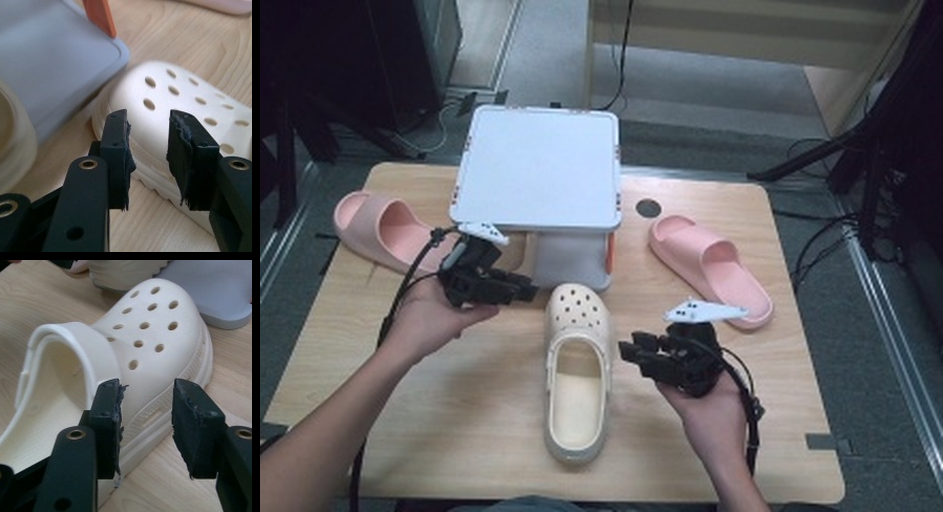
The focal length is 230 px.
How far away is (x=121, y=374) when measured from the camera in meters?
0.136

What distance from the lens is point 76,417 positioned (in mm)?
199

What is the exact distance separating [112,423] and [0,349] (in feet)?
1.042

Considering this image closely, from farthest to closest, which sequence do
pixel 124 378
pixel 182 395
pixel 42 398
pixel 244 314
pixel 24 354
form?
pixel 24 354 > pixel 244 314 > pixel 42 398 > pixel 124 378 > pixel 182 395

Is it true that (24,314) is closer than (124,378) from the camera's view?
No

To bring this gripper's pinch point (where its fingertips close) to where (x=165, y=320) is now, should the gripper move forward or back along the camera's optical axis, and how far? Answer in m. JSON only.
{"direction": "forward", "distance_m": 0.071}

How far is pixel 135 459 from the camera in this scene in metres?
0.183

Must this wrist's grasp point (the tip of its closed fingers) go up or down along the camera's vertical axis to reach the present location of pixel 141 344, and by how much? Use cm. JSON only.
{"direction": "up", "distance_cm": 3.8}

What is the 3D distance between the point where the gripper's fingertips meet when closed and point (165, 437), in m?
0.095

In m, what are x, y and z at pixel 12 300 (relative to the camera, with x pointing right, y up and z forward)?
(-0.196, 0.148, 0.393)

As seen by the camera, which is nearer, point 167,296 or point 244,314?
point 167,296

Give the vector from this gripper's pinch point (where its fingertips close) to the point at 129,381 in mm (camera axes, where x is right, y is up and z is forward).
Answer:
(-8, 10, 40)

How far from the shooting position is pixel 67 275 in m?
0.385

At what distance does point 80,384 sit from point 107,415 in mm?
123

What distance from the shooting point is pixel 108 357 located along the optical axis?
5.36 inches

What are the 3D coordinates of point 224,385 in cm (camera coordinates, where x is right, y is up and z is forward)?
(8.9, 0.0, 20.5)

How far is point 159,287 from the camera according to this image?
0.664 feet

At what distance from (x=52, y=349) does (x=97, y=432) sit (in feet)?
0.382

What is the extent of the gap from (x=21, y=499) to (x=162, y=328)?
15.1cm

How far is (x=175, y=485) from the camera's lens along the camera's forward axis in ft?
0.574

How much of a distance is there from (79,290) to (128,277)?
0.107 metres

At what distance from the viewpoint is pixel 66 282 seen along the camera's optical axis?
0.372m

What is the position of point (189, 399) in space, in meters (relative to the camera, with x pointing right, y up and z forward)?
(0.023, -0.005, 0.083)

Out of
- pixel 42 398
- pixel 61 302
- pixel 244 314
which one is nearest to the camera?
pixel 42 398

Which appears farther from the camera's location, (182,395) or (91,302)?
(91,302)

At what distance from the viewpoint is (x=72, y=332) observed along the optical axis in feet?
0.457

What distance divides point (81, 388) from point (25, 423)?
0.057m
